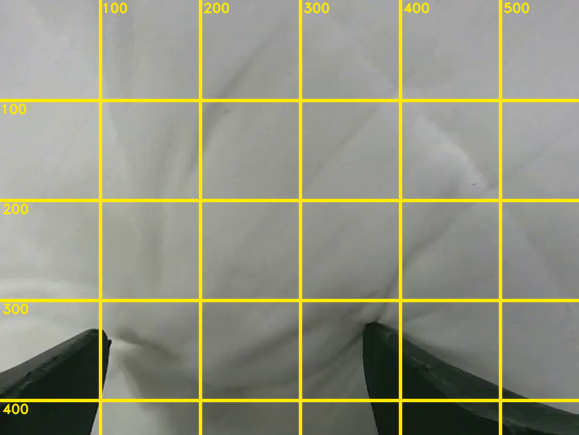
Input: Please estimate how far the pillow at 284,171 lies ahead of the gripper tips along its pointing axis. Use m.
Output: 0.029 m
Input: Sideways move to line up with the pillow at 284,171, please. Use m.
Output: right: 0.015 m
